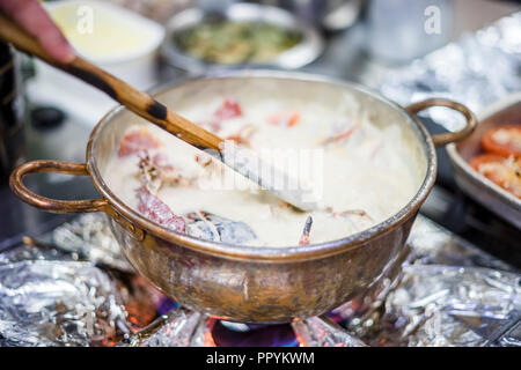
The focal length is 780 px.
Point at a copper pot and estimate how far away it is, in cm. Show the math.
Location: (243, 265)
Edge pixels: (17, 195), (424, 199)
Size in the image = √((424 − 17)² + (199 − 195)²) = 407 px
True size ≈ 33.9 cm
Distance from the camera = focal length × true size ÷ size in the image = 780 × 33.9 ÷ 407 = 65.0 cm
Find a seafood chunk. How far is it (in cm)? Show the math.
Location: (218, 228)
Edge pixels: (186, 219), (256, 237)
Size in the image = √((256 − 186)² + (237 − 219)²) = 72 px
True size ≈ 6.3 cm
Distance from the camera = focal length × true size ÷ size in the image = 780 × 6.3 ÷ 72 = 68.2 cm
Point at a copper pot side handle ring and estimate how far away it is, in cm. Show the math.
Location: (49, 201)
Edge pixels: (10, 174), (107, 205)
Size in the image = √((107 − 10)² + (205 − 174)²) = 102 px
True size ≈ 8.6 cm
Distance from the camera = focal length × true size ÷ size in the image = 780 × 8.6 ÷ 102 = 65.8 cm
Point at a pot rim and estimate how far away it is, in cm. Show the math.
Location: (271, 250)
Edge pixels: (94, 184), (431, 184)
Size in the image = 431 − 94 = 337 px
True size ≈ 26.7 cm
Distance from the camera = focal length × true size ÷ size in the image = 780 × 26.7 ÷ 337 = 61.8 cm
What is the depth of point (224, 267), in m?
0.621
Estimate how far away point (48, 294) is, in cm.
76.8
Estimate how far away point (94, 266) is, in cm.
80.1
